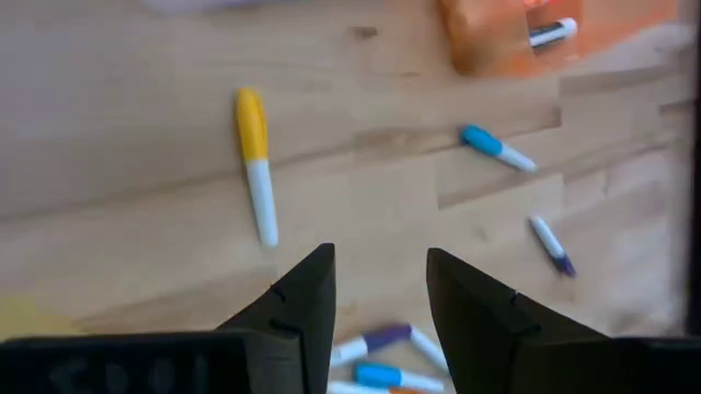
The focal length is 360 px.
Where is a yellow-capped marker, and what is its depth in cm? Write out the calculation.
Pixel: (249, 105)
Edge pixels: (246, 89), (269, 246)
Apparent span = √((269 − 246)² + (246 − 89)²) = 159 px
Physical span ≈ 8.8 cm
Distance from the camera = focal length × physical span / apparent span = 360 × 8.8 / 159 = 19.9 cm
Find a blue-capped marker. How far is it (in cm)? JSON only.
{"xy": [478, 137], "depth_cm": 26.8}
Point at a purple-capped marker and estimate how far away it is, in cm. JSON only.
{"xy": [378, 338], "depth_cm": 24.5}
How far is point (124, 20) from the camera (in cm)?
16.5
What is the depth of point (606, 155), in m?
0.37
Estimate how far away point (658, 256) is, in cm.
45.0
